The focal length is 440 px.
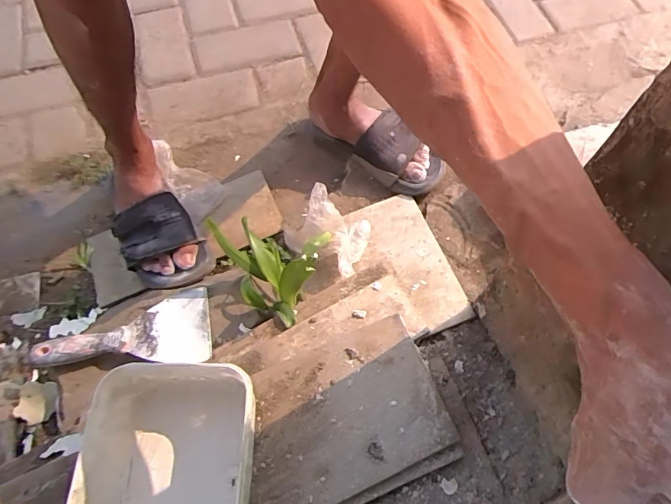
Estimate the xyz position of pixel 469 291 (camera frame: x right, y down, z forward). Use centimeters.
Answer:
(19.0, 5.5, 60.8)

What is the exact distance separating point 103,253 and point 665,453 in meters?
0.74

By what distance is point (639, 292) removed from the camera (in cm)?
17.2

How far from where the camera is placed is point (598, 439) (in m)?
0.18

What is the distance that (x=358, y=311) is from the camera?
0.54m

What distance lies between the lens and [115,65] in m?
0.47

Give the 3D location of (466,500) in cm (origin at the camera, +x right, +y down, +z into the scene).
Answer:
(13.7, 25.7, 44.7)

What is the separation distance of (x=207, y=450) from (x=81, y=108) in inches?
27.60

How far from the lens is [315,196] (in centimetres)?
65.8

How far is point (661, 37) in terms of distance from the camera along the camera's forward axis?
34.14 inches

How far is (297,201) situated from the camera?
0.74 meters

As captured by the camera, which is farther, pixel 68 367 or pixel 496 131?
pixel 68 367

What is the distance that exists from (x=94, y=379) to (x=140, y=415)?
14.2 cm

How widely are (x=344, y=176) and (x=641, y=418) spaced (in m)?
0.63

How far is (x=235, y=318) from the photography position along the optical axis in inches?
22.31

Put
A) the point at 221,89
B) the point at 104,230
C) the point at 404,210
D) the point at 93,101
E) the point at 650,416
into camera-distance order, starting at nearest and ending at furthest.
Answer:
the point at 650,416, the point at 93,101, the point at 404,210, the point at 104,230, the point at 221,89

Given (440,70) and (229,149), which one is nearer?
(440,70)

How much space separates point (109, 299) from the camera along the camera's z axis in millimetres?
684

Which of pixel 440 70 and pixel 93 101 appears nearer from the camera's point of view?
pixel 440 70

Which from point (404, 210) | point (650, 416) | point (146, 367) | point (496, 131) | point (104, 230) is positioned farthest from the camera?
point (104, 230)

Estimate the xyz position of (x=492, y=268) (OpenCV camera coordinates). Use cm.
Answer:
(22.4, 2.3, 61.1)

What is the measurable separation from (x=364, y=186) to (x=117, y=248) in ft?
1.31

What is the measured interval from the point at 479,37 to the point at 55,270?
2.413ft
